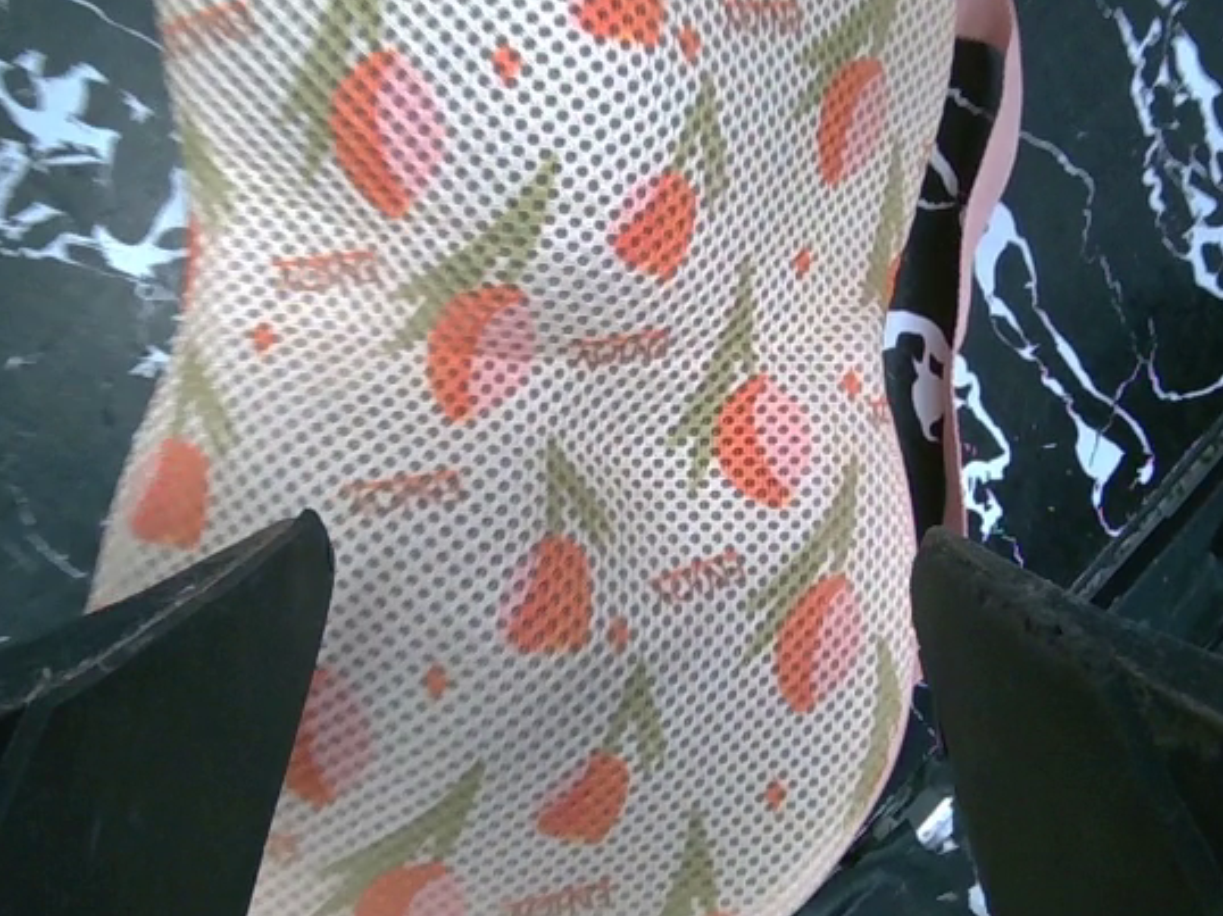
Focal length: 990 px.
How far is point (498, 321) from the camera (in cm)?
19.2
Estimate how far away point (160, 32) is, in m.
0.210
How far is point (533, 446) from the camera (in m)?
0.193
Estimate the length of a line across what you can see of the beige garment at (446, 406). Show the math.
Actual span ≈ 15.6 cm
Edges: (157, 389), (889, 434)
Apparent span = √((889 - 157)² + (434 - 389)²) = 733 px
